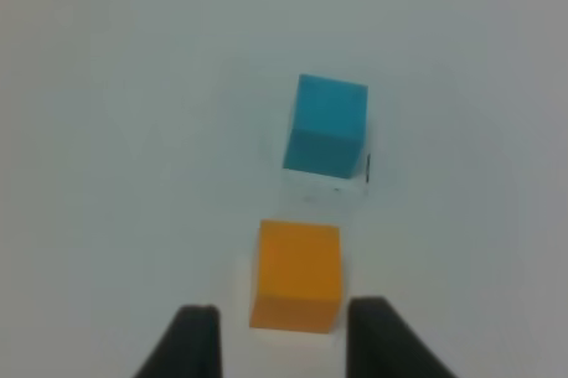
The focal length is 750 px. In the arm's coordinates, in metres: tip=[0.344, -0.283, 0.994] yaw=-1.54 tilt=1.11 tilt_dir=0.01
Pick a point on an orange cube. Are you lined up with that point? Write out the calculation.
Orange cube: pixel (297, 275)
Going straight down, the gripper lands: below the picture
Offset right in the picture ≈ 0.038 m
Offset up in the picture ≈ 0.129 m
Picture right, in the arm's axes = (cos(yaw), sin(yaw)) = (cos(-1.54), sin(-1.54)) = (0.031, -1.000)
Picture up, in the arm's axes = (-sin(yaw), cos(yaw)) = (1.000, 0.031)
Move = offset right × picture right + offset up × picture up = 0.038 × (0.031, -1.000) + 0.129 × (1.000, 0.031) = (0.130, -0.034) m
New position = tip + move = (0.344, -0.283) + (0.130, -0.034) = (0.474, -0.317) m
Length of the move = √(0.130² + (-0.034)²) = 0.134 m
Lined up (within 0.02 m)? 0.134 ≥ 0.02, so no
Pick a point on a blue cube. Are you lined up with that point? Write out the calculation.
Blue cube: pixel (329, 127)
Going straight down, the gripper lands: below the picture
Offset right in the picture ≈ 0.060 m
Offset up in the picture ≈ 0.222 m
Picture right, in the arm's axes = (cos(yaw), sin(yaw)) = (cos(-1.54), sin(-1.54)) = (0.031, -1.000)
Picture up, in the arm's axes = (-sin(yaw), cos(yaw)) = (1.000, 0.031)
Move = offset right × picture right + offset up × picture up = 0.060 × (0.031, -1.000) + 0.222 × (1.000, 0.031) = (0.224, -0.053) m
New position = tip + move = (0.344, -0.283) + (0.224, -0.053) = (0.568, -0.336) m
Length of the move = √(0.224² + (-0.053)²) = 0.230 m
Lined up (within 0.02 m)? 0.230 ≥ 0.02, so no
